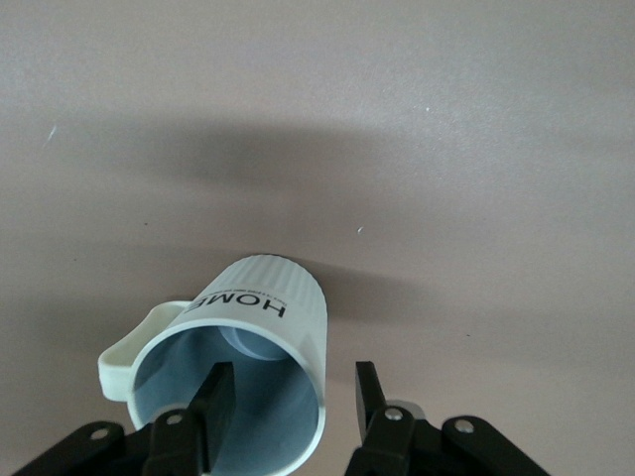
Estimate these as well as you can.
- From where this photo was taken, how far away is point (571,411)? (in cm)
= 26.0
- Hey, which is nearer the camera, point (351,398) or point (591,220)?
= point (591,220)
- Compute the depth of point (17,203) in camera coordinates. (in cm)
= 24.7
